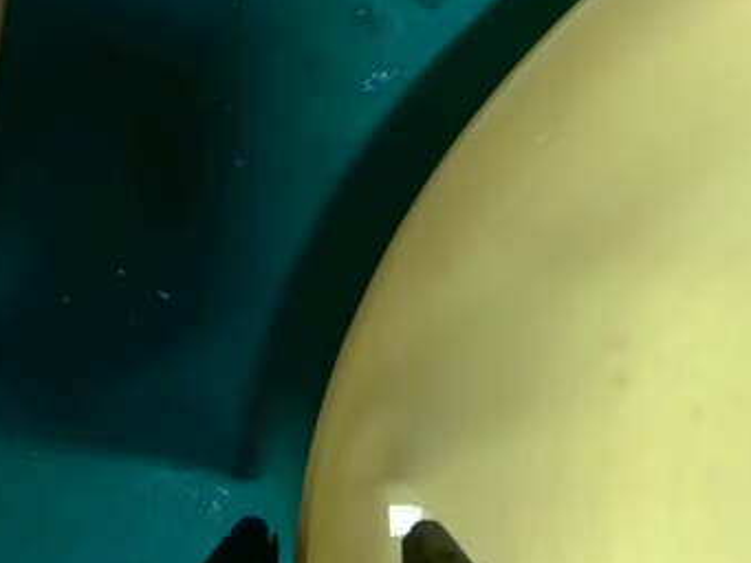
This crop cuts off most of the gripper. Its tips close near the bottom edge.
The plate at 690,300 lies to the gripper's right.
The fingertips would come level with the plate at 690,300 after a forward move of 1.9 cm.
The up/down move of the end effector in its own frame that lines it up with the plate at 690,300 is 2.9 cm up.
